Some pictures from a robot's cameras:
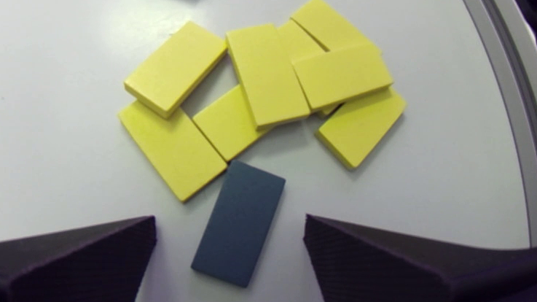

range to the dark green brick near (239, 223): 11.4 centimetres.
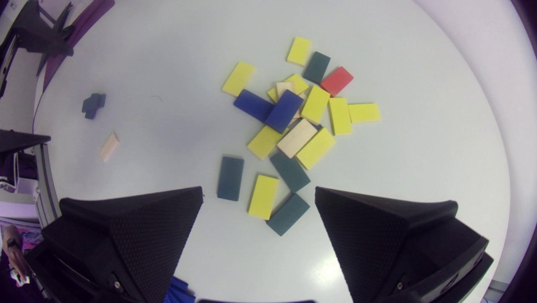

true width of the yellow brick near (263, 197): 2.1 centimetres.
